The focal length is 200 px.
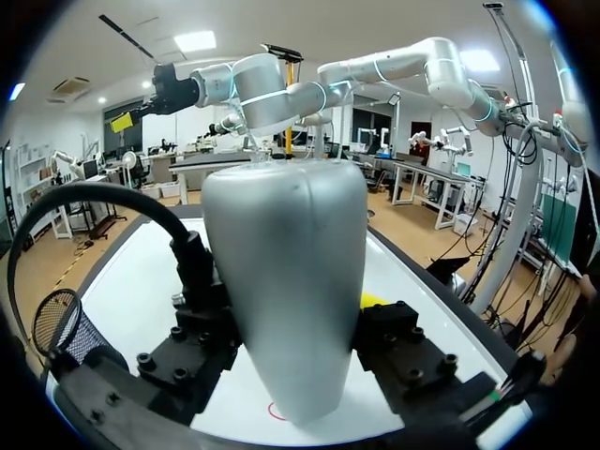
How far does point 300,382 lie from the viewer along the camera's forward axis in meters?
0.075

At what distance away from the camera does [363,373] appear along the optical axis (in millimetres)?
148

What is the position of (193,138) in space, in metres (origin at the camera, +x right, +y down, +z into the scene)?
(-2.594, -1.966, 4.097)

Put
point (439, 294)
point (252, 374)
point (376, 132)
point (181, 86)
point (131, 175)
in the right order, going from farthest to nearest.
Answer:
point (376, 132) > point (131, 175) > point (181, 86) > point (439, 294) > point (252, 374)

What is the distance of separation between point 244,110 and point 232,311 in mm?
384

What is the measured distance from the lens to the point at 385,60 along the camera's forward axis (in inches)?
15.50

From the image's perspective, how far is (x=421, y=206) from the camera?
324.4cm

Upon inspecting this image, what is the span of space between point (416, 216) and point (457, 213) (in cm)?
72.7

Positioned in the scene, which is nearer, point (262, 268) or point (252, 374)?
point (262, 268)

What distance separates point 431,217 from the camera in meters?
2.767

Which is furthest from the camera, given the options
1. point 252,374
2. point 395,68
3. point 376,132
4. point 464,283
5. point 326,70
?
point 376,132

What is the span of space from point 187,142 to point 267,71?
493.0 cm

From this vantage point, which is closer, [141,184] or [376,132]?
[141,184]

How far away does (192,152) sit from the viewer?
3351 mm

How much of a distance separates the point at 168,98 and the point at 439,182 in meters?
3.978

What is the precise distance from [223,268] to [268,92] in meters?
0.357

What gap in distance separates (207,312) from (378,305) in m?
0.078

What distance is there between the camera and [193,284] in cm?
6.6

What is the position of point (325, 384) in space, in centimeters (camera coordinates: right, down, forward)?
(1.4, 9.1, 7.9)

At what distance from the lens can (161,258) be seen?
0.303m

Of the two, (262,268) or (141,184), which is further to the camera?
(141,184)

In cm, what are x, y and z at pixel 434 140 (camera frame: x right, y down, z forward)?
(230.1, -133.3, 261.8)

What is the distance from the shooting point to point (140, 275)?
249 millimetres
